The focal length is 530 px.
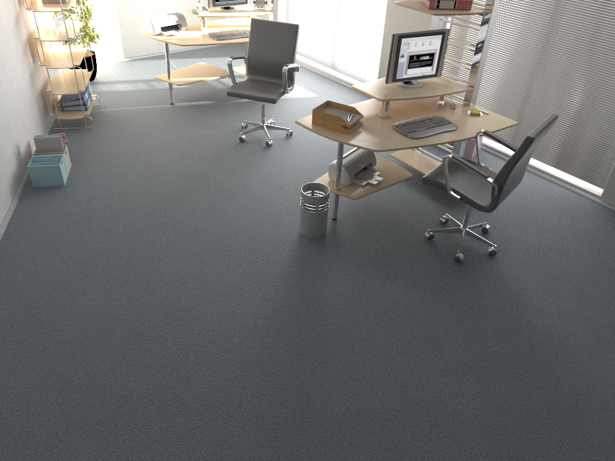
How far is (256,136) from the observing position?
5.39m

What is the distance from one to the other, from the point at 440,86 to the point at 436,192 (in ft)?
2.99

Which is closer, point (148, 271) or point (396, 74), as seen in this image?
point (148, 271)

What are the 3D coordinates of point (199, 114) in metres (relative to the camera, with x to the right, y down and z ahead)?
(-1.18, -1.26, 5.78)

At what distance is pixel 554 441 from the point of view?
2.67 m

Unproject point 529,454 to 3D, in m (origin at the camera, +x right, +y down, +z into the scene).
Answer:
(1.08, 1.09, 2.60)

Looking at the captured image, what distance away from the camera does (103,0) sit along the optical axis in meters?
6.61

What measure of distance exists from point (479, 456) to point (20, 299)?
2.80 meters

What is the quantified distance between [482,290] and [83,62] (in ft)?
17.0

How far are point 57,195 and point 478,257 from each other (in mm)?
3332

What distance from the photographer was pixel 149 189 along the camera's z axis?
4449mm

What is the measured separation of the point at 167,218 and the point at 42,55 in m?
2.35

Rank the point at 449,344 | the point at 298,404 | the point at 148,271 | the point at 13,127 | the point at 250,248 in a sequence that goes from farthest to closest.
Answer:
the point at 13,127 > the point at 250,248 > the point at 148,271 > the point at 449,344 > the point at 298,404

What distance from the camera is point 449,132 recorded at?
3906 mm

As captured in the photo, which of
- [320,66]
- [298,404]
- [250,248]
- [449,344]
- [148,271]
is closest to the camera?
[298,404]

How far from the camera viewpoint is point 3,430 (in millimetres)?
2571

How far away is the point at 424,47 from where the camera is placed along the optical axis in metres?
4.07

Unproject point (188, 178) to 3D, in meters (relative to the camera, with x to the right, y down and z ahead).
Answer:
(-1.04, -0.45, 4.63)

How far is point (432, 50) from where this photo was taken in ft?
13.5

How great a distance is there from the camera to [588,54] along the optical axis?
14.4ft

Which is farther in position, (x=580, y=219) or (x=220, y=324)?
(x=580, y=219)

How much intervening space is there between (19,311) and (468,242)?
3.10 m

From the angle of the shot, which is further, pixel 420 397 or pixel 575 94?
pixel 575 94
